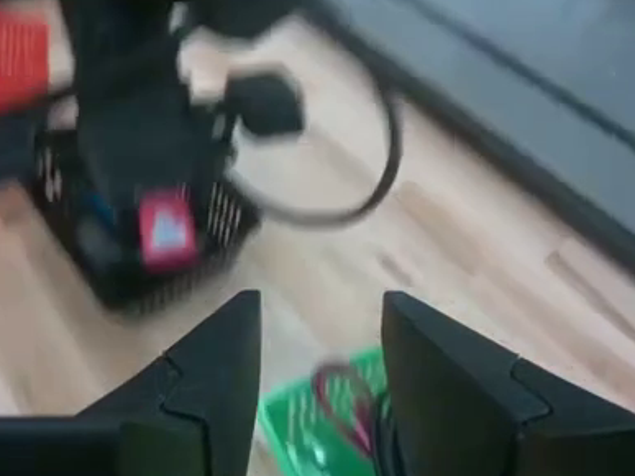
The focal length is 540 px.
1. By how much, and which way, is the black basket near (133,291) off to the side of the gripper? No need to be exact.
10 cm to the left.
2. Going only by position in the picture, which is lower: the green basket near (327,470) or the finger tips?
The green basket near (327,470).
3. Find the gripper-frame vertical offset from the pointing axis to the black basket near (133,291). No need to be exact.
11 cm down.
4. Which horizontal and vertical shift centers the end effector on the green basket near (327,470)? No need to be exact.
2 cm to the right, then 15 cm down.
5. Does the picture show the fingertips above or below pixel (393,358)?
Above.
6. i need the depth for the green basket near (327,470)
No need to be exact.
Roughly 26 cm.
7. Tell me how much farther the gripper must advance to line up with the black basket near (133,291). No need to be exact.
Roughly 21 cm.
